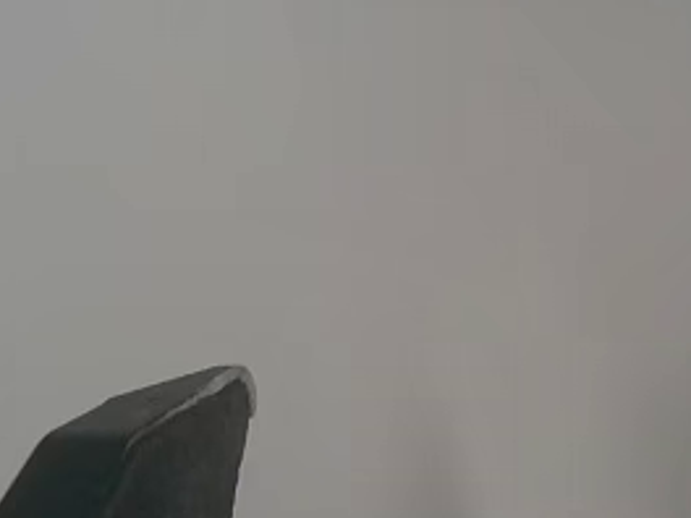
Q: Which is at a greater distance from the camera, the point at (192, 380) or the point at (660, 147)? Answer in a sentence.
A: Measured from the camera, the farther of the point at (192, 380) and the point at (660, 147) is the point at (660, 147).
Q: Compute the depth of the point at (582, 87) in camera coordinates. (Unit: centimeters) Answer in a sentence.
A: The range from the camera to the point at (582, 87) is 17.3 cm.
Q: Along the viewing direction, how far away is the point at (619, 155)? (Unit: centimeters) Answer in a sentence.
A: In this image, the depth of the point at (619, 155) is roughly 16.3 cm.
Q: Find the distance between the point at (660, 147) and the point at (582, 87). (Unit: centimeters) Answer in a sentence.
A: The distance from the point at (660, 147) to the point at (582, 87) is 1.9 cm.
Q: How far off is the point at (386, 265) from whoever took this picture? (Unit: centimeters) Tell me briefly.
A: The depth of the point at (386, 265) is 16.4 cm.
